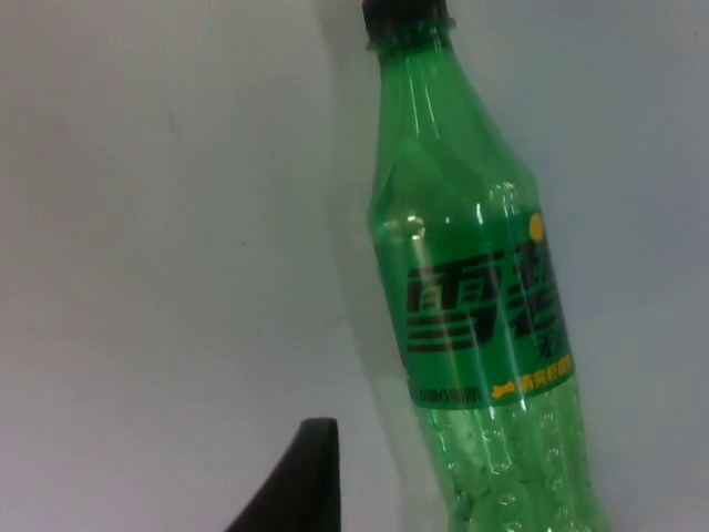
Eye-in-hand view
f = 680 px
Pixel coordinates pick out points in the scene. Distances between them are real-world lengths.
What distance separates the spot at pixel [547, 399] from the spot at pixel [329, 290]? 9.2 centimetres.
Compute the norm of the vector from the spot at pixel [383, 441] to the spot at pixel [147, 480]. 9.3 centimetres.
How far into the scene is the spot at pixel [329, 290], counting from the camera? 27.0 centimetres.
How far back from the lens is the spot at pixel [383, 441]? 27.8 centimetres.
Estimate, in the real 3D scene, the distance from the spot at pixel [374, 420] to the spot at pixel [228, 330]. 7.0 centimetres.
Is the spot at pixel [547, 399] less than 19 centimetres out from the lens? No.
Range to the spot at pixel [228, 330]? 26.3 centimetres.
